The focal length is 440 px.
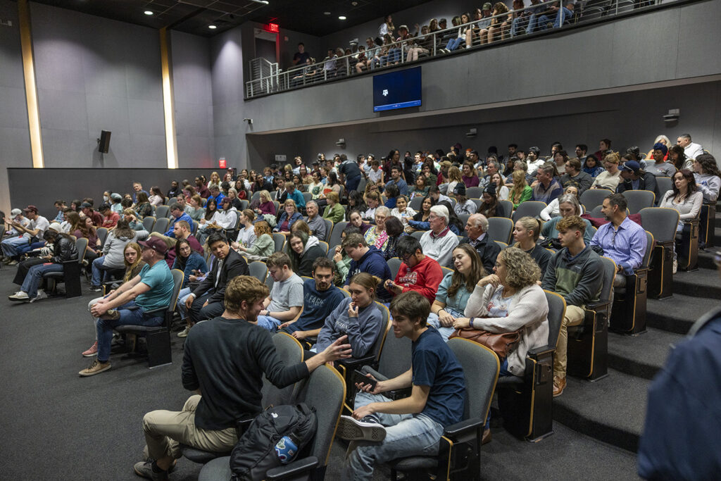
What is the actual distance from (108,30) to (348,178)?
985 centimetres

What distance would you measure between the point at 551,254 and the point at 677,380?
2.88m

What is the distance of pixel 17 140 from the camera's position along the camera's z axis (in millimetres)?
11492

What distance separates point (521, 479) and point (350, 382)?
1.06 metres

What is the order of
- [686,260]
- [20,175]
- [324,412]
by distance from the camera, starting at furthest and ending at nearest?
1. [20,175]
2. [686,260]
3. [324,412]

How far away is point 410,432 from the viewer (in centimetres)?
196

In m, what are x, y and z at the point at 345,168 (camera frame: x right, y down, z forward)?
(-0.27, -1.30, 7.99)

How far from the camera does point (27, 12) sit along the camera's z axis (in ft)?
37.4

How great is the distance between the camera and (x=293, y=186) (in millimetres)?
7914

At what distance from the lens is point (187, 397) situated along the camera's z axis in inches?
135

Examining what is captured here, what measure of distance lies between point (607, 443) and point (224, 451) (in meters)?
2.17

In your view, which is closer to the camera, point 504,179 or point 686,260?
point 686,260

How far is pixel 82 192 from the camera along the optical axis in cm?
1159

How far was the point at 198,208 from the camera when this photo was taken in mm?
8523

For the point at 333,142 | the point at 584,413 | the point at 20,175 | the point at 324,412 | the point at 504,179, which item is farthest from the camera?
the point at 333,142

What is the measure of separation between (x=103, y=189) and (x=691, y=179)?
12808 mm

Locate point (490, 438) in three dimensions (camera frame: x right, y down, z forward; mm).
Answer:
(747, 1138, 2533)

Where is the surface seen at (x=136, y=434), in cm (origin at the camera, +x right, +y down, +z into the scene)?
(-149, 129, 294)

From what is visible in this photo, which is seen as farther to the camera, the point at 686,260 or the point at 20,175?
the point at 20,175

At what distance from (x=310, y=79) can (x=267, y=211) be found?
21.7 ft

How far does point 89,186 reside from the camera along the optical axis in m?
11.7

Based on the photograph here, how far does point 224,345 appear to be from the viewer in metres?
2.04

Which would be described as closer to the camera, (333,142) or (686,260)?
(686,260)
